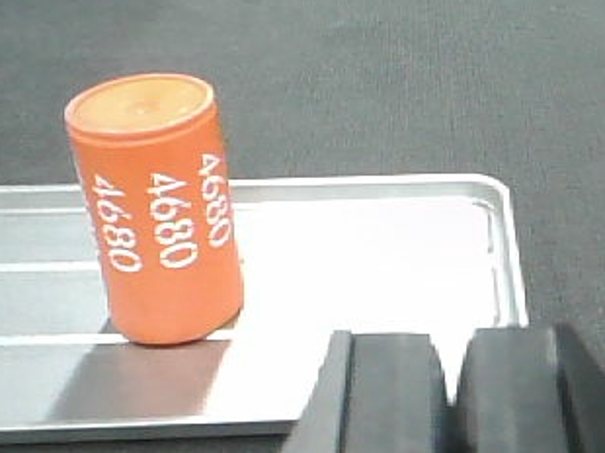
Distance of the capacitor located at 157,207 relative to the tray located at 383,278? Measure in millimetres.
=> 94 mm
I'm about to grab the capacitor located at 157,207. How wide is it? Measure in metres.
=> 0.044 m
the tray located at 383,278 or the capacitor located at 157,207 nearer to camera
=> the capacitor
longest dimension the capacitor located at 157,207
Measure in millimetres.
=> 92 mm
